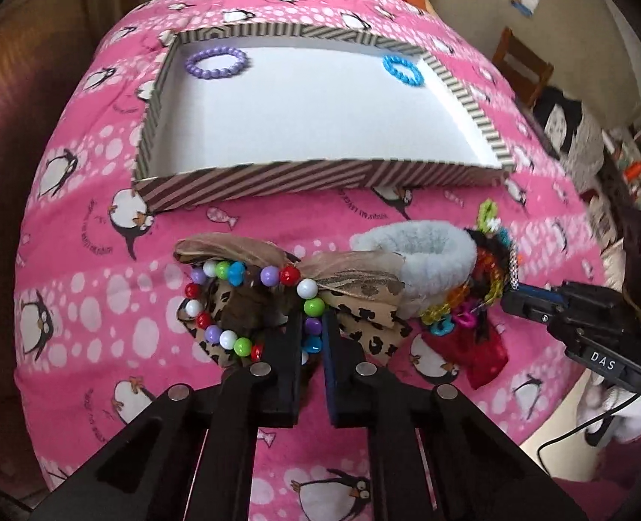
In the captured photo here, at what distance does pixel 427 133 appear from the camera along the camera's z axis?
0.237 m

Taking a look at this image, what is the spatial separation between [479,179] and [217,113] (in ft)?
0.795

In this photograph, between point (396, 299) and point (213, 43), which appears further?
point (213, 43)

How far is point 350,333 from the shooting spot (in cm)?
13.1

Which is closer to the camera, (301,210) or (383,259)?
(383,259)

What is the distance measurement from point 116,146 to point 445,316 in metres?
0.283

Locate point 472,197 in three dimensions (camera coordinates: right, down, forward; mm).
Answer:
(148, -60, 221)

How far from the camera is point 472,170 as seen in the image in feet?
0.613

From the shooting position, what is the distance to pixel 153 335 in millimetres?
126

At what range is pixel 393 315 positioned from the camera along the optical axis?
12.1 centimetres

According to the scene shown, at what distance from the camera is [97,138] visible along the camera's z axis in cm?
15.0

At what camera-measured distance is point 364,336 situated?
13.0 cm

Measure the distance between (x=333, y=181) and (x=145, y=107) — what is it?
0.620 feet

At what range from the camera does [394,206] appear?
0.193 m

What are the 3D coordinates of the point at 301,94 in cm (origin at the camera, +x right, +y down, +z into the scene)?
(-1.7, -15.6, 21.3)

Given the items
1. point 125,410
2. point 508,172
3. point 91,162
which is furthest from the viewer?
point 508,172

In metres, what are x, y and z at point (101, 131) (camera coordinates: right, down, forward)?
(-0.193, -0.114, 0.152)

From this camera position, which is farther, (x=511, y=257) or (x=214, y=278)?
(x=511, y=257)

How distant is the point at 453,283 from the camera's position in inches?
5.52

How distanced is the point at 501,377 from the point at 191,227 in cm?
26.1

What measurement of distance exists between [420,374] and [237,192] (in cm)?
16.7

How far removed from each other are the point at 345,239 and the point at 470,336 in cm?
11.0

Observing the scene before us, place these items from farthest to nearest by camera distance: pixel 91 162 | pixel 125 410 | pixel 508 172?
pixel 508 172, pixel 91 162, pixel 125 410
